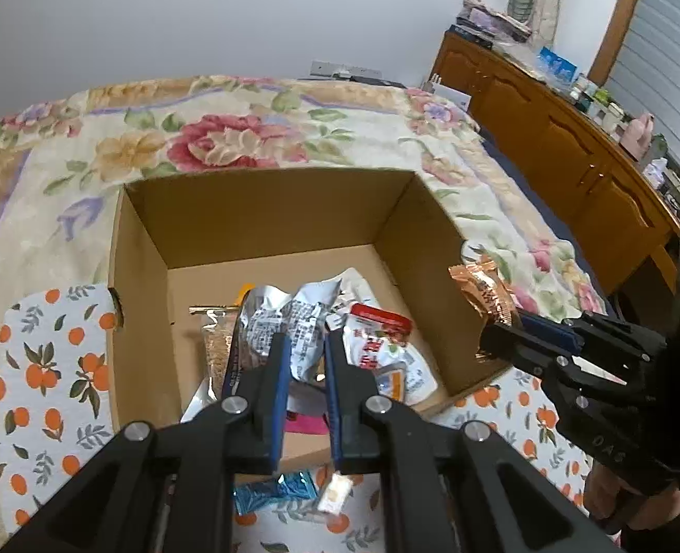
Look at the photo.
1. How far would I have to move to get from point <467, 347> to point <85, 358> in a straight line? Use centimetres.
39.1 centimeters
2. Does point <108, 419> appear deeper in the image than point <435, 328>? (Y/N)
N
3. What's the depth to point <559, 197>? Use centimetres.
113.8 centimeters
